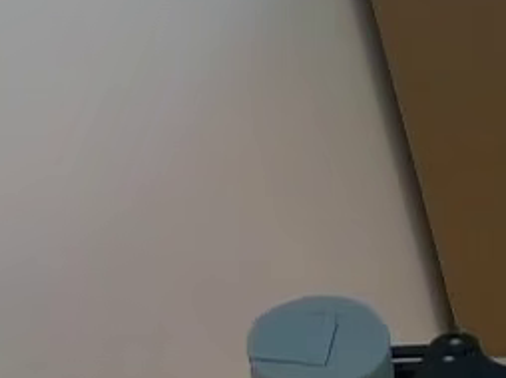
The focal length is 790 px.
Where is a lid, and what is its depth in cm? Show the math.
Position in the image: (319, 351)
Edges: (251, 369), (390, 355)
Span in the image = √((390 − 251)² + (369 − 355)²) = 140 px
True span ≈ 4.7 cm
Distance from the camera = focal length × true span / span in the image = 790 × 4.7 / 140 = 26.5 cm
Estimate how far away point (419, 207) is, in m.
0.916
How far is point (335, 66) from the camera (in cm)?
81.3
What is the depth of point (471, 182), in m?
0.834
